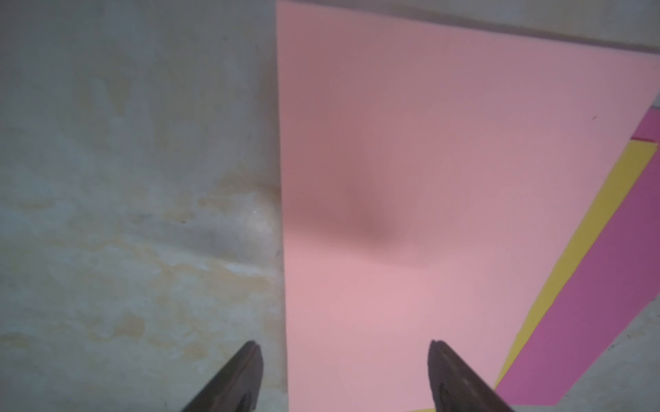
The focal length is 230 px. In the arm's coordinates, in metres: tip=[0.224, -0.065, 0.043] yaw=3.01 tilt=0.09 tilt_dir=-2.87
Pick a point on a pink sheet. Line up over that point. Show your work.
Pink sheet: at (454, 138)
Where the gripper would land: (333, 293)
Error right in the image ≈ 0.050 m
Error up in the image ≈ 0.074 m
Image right, in the arm's axes = (cos(yaw), sin(yaw)) = (cos(3.01), sin(3.01)) = (-0.991, 0.131)
Image up, in the arm's axes = (-sin(yaw), cos(yaw)) = (-0.131, -0.991)
Move = error right * image right + error up * image up = 0.050 * (-0.991, 0.131) + 0.074 * (-0.131, -0.991) = (-0.059, -0.067) m
Goal = tip + move = (0.224, -0.065) + (-0.059, -0.067) = (0.165, -0.132) m
Length of the move = sqrt((-0.059)^2 + (-0.067)^2) = 0.089 m
Already lined up (within 0.02 m)? 0.089 >= 0.02, so no
